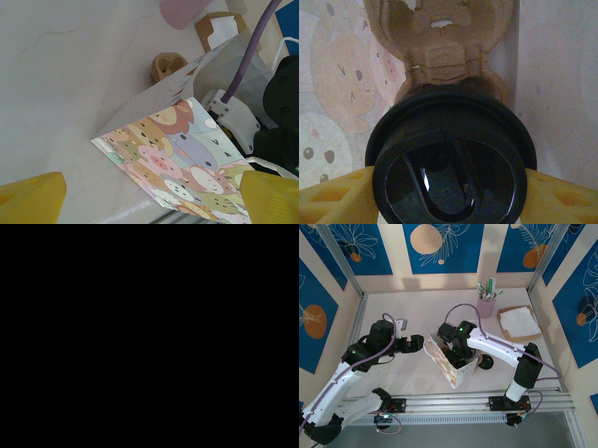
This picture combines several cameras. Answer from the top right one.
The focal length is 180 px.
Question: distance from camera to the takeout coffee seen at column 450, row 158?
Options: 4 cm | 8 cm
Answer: 8 cm

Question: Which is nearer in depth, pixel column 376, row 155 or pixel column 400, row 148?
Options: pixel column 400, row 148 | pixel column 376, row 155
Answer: pixel column 400, row 148

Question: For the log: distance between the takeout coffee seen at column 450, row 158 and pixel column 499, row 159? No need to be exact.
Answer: 2 cm.

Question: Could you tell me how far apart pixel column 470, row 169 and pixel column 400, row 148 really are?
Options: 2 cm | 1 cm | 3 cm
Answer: 3 cm

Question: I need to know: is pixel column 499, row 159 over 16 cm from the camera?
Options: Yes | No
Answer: No

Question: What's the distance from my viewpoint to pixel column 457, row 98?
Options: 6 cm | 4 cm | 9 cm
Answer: 9 cm

